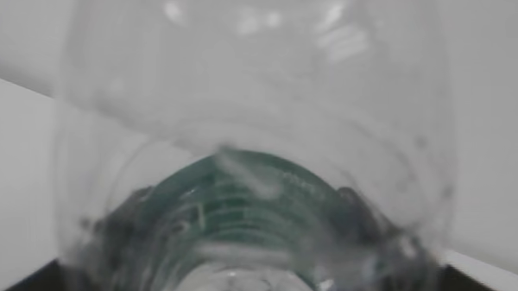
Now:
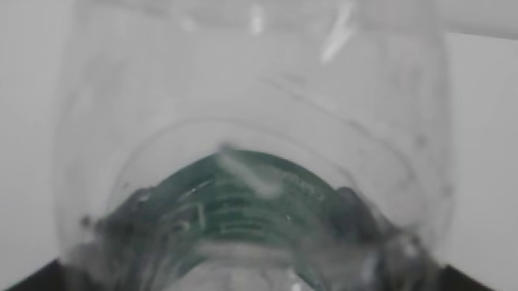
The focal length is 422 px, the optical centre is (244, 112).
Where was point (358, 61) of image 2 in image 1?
hidden
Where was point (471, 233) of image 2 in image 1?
out of view
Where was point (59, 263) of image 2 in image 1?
on the gripper
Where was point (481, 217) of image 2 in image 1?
out of view
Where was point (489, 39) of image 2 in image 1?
out of view
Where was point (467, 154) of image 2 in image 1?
out of view
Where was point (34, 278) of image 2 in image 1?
on the gripper
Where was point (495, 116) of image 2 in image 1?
out of view
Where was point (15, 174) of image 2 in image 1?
out of view
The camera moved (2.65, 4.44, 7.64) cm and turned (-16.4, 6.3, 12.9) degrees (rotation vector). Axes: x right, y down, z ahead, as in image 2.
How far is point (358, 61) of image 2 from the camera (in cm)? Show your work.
Same point in image 1: hidden, so can't triangulate
Depth by eye ≈ 35.4 cm
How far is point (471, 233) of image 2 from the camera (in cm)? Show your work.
Same point in image 1: out of view, so can't triangulate
Depth by eye ≈ 22.8 cm
